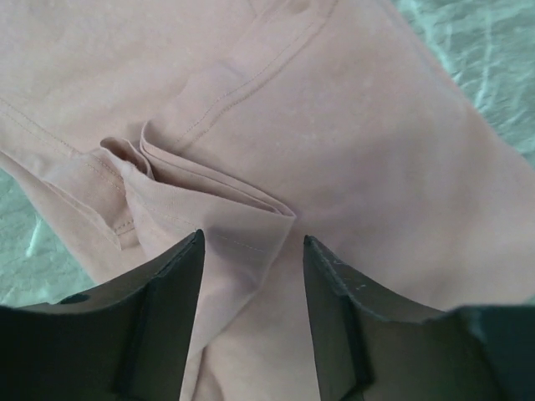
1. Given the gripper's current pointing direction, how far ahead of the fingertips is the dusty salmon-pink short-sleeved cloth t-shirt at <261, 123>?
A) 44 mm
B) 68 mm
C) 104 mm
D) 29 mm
B)
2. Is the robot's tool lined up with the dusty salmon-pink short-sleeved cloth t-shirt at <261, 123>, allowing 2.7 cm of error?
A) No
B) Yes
B)
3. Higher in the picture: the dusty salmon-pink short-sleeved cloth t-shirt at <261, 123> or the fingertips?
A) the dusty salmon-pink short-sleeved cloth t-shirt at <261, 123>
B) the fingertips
A)
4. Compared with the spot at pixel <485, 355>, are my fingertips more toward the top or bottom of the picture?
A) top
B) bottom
A)
